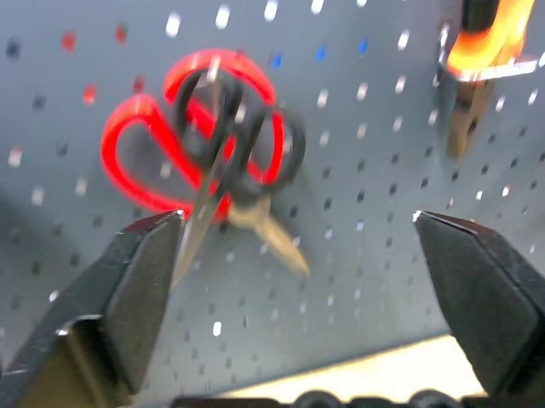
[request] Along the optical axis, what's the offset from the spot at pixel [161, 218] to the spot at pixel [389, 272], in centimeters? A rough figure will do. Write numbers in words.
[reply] nineteen centimetres
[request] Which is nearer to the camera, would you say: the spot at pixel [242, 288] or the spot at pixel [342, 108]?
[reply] the spot at pixel [342, 108]
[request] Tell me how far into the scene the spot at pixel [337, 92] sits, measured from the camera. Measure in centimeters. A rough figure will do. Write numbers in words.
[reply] nineteen centimetres
